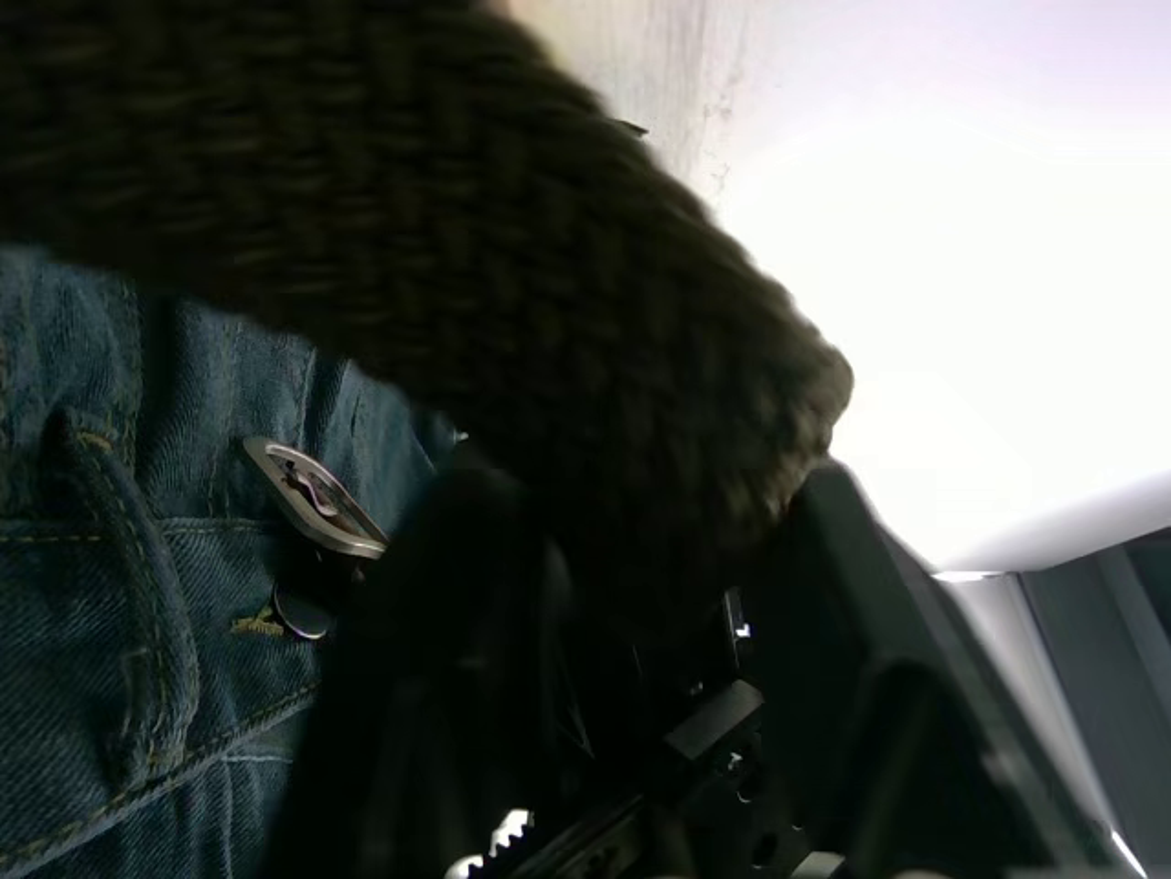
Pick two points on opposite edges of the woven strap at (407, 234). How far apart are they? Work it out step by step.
Physical size ≈ 3.1 cm
Edge pixels: (338, 350), (528, 37)
Size in pixels = sqrt((528 - 338)^2 + (350 - 37)^2) = 366 px
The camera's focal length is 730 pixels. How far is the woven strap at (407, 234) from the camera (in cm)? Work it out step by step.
Distance from the camera = focal length * physical size / size in pixels = 730 * 3.1 / 366 = 6.2 cm
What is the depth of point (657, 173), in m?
0.061
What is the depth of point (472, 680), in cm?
6.0
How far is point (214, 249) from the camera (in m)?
0.061
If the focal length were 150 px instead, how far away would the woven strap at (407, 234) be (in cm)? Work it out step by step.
Distance from the camera = focal length * physical size / size in pixels = 150 * 3.1 / 366 = 1.3 cm
